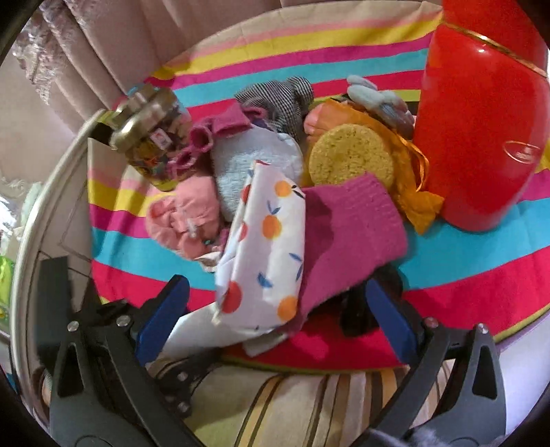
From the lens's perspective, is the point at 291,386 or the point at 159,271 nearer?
the point at 291,386

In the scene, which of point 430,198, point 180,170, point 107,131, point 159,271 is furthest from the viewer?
point 107,131

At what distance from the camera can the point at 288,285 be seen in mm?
141

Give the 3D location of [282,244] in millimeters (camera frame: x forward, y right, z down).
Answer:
(146, 4, 21)

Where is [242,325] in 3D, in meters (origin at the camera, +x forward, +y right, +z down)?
(0.126, -0.023, 0.074)

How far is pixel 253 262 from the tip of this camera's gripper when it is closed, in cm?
1.8

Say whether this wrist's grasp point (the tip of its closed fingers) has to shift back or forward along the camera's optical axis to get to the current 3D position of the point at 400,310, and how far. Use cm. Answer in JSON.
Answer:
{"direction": "back", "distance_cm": 5.5}

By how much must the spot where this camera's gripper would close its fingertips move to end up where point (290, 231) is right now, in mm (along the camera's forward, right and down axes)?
(21, 8, -25)

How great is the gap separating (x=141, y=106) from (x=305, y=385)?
0.392 metres

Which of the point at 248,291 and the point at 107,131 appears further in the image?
the point at 107,131

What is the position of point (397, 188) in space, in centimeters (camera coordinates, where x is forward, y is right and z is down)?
(16.1, 10.4, -2.3)

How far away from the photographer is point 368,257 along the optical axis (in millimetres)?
149

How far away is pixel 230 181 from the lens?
0.650 feet

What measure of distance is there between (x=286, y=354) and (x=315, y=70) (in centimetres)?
48.6

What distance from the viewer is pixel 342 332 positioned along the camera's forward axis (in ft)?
0.483

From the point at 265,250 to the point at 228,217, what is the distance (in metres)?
0.086

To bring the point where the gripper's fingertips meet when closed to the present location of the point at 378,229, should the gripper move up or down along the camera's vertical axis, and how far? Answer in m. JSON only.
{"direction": "up", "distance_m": 0.025}

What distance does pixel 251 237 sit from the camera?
0.138 meters

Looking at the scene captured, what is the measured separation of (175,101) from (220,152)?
8.51 inches

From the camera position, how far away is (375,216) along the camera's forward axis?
15.2cm

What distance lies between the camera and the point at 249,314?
0.129m

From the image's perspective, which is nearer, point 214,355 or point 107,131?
point 214,355

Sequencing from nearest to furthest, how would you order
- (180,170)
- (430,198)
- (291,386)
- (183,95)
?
(291,386), (430,198), (180,170), (183,95)

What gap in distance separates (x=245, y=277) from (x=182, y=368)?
0.105 meters

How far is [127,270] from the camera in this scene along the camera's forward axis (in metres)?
0.290

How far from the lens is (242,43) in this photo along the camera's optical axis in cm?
38.8

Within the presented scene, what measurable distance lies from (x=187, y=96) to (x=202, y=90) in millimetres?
47
